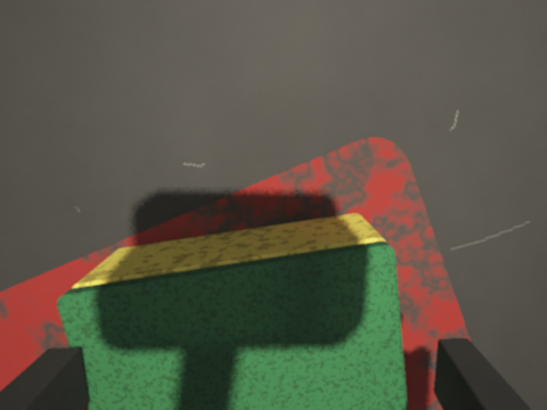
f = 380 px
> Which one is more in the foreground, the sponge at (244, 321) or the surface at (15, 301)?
Going with the sponge at (244, 321).
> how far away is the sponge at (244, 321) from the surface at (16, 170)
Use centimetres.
That's roughly 10 cm.
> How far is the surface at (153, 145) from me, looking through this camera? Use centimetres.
Close to 14 cm.
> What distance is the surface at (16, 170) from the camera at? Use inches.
5 in, roughly.
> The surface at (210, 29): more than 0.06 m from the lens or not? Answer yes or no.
Yes.
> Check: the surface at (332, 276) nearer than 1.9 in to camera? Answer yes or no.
No.
